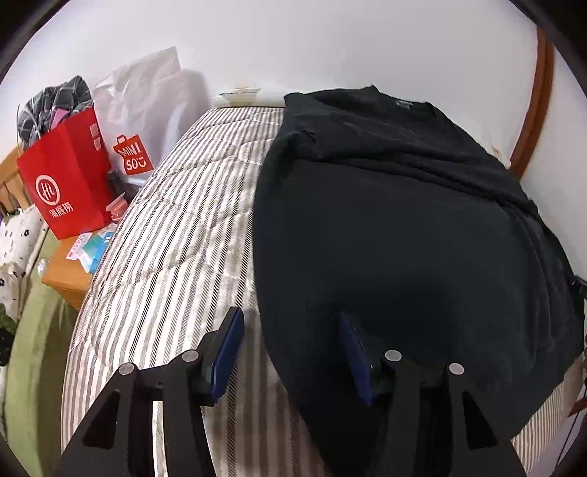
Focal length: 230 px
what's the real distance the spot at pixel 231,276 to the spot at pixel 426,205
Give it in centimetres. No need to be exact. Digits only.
18
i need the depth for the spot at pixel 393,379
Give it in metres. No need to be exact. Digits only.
0.06
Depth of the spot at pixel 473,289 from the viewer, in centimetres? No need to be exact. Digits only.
13
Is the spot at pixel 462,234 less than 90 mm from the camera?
No.
